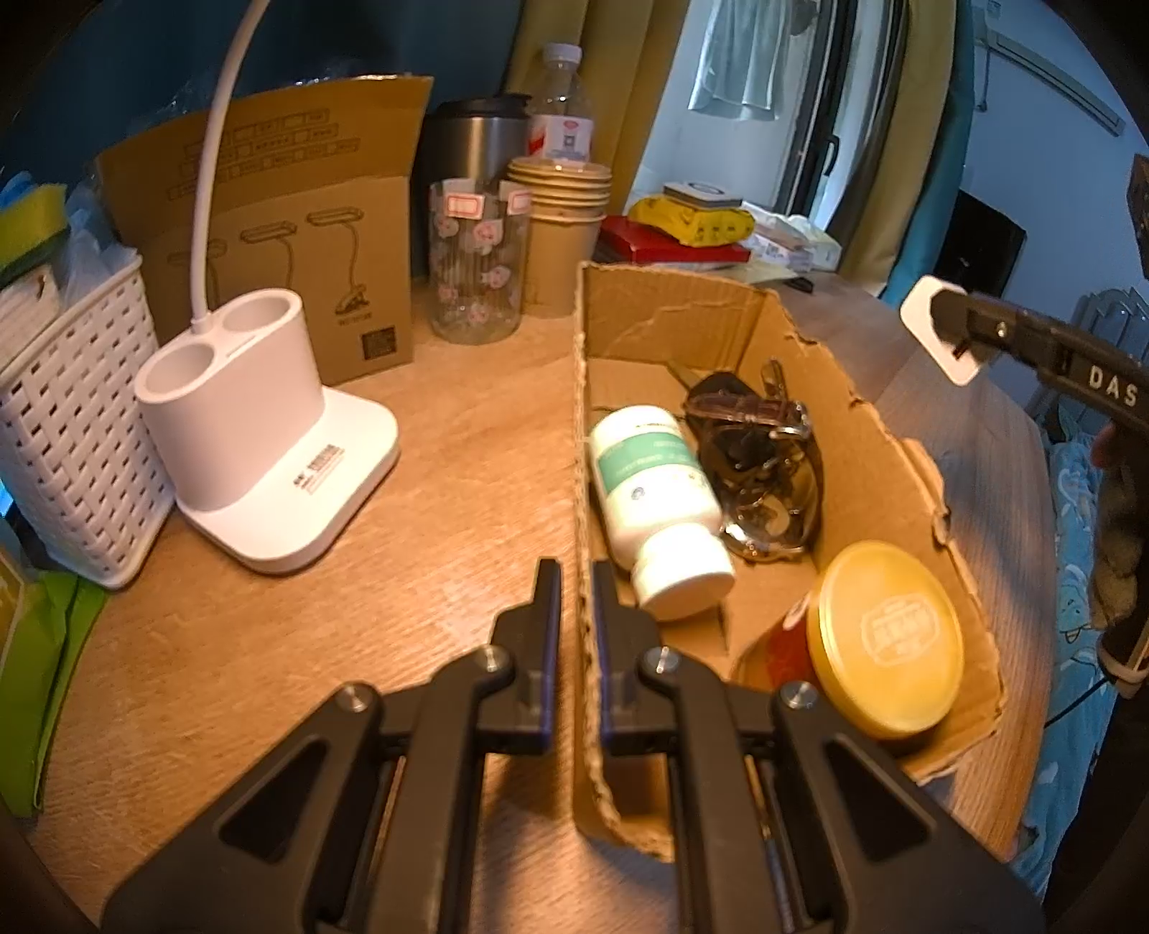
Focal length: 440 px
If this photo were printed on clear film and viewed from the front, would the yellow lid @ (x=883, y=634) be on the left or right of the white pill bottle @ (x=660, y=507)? right
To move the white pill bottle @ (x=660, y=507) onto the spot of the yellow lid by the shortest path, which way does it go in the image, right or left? right
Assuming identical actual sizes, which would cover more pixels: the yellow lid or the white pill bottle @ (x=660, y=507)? the yellow lid
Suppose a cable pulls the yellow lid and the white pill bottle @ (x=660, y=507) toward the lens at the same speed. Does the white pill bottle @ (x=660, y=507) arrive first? no
